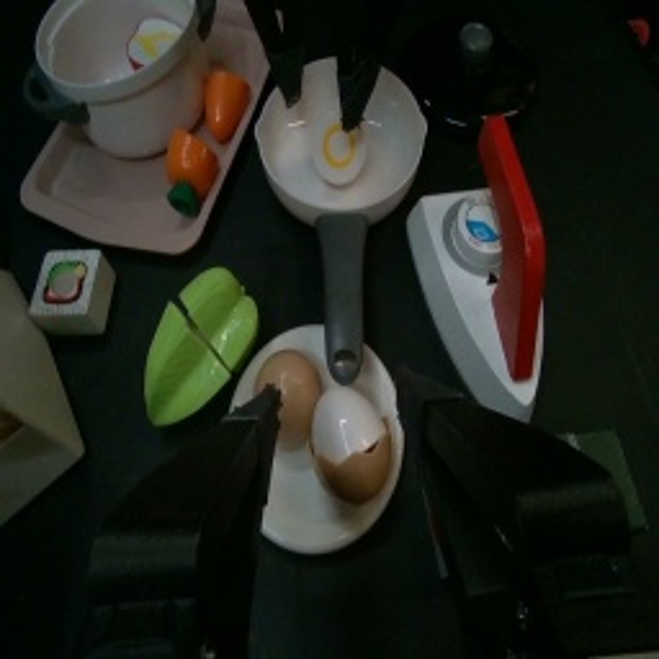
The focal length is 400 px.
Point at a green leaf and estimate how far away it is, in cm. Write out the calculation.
Location: (202, 348)
Edges: (161, 317), (226, 382)
Size in the image = √((226 − 161)² + (382 − 317)²) = 92 px
Actual size ≈ 5.0 cm
Distance from the camera = focal length × actual size ÷ size in the image = 400 × 5.0 ÷ 92 = 21.7 cm
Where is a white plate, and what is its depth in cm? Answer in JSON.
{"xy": [289, 510], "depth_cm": 21.7}
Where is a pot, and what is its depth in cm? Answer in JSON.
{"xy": [104, 52], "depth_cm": 33.5}
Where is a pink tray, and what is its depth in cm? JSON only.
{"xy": [91, 186], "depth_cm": 32.2}
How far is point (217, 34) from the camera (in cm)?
39.6
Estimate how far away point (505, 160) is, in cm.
21.9
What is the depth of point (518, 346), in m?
0.214
